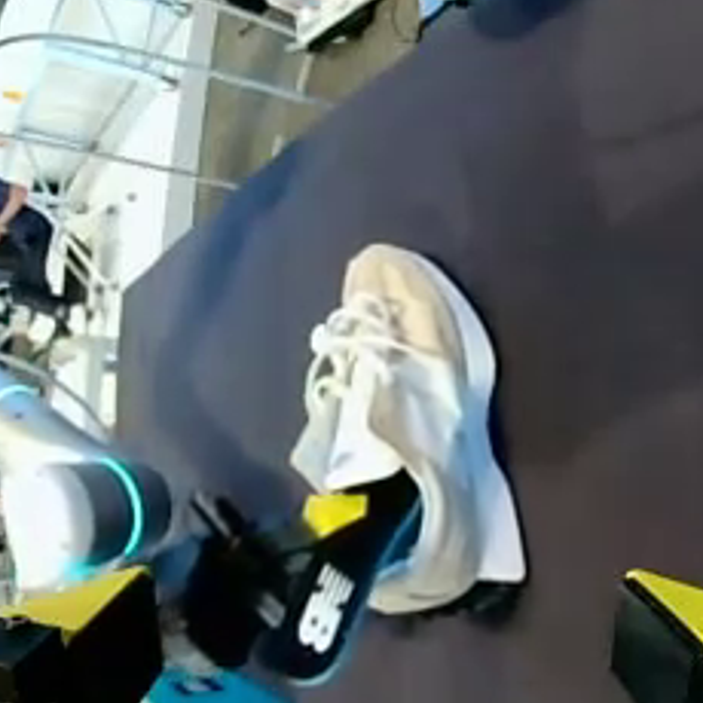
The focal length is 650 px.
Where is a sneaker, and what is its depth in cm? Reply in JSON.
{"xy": [404, 356], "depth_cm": 43.8}
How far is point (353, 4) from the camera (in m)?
2.113
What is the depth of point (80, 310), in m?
3.718
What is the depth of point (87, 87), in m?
3.495
